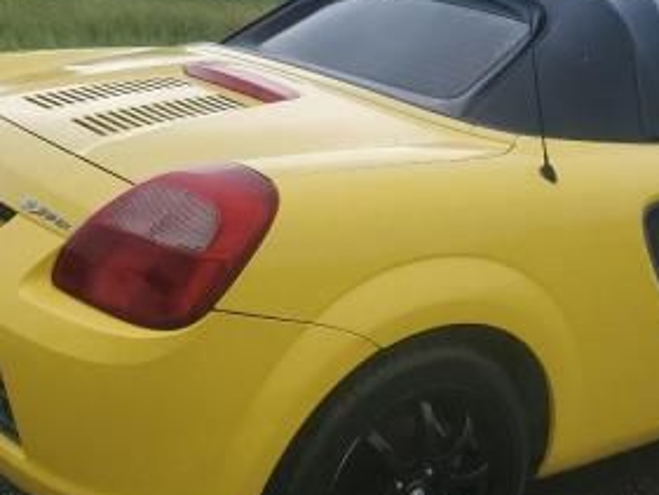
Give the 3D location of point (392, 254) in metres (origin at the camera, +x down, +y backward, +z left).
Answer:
(0.01, -2.40, -0.13)

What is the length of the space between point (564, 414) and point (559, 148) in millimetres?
611

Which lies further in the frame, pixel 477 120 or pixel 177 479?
pixel 477 120

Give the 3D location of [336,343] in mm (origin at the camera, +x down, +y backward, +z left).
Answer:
(184, -2322, -15)

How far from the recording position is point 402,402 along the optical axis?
247cm

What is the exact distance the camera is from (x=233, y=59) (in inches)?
135

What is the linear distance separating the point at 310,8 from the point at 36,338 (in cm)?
177

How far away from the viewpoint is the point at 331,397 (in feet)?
7.78

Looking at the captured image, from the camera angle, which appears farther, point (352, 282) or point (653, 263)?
point (653, 263)

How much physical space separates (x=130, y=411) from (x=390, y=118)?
1.00 metres

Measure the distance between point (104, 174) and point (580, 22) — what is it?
1.24 meters

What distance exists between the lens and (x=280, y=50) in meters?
3.52

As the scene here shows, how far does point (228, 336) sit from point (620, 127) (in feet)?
3.88

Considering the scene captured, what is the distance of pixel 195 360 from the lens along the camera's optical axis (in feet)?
7.30

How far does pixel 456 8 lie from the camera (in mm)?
3282

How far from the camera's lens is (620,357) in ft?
9.21

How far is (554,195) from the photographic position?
2664mm

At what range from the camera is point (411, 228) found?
2431 millimetres

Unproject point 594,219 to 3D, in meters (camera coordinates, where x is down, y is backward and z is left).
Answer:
(-0.06, -2.70, -0.60)

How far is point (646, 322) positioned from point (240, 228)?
1.11 metres
